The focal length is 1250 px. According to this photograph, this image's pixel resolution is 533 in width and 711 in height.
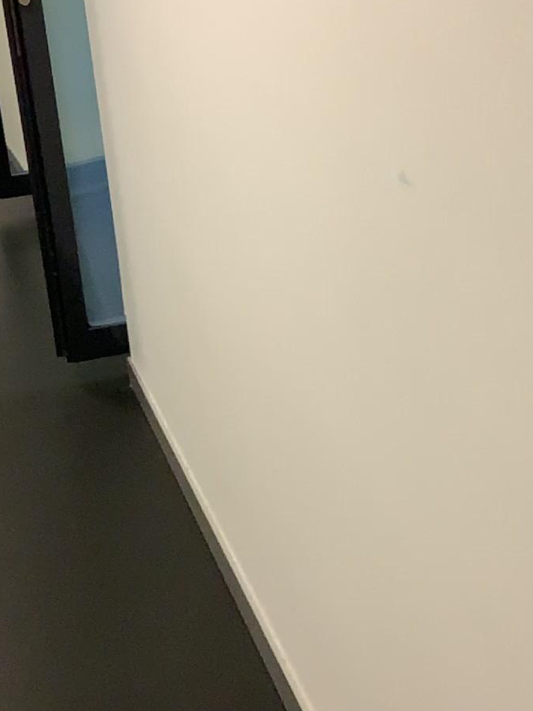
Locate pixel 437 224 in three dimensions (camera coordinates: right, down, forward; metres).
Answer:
(0.16, -0.12, 1.19)

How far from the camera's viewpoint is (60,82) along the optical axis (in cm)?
316

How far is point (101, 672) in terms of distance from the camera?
2271 millimetres

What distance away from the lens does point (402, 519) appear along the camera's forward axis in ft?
4.73

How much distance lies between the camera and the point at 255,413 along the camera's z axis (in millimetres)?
2032

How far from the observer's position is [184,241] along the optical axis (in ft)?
7.68

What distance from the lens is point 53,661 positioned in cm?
231

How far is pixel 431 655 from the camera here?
1426mm

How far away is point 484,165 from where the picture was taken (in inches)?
41.8

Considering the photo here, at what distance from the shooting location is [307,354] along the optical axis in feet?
5.55

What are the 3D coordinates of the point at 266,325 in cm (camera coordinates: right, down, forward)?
(0, -5, 187)
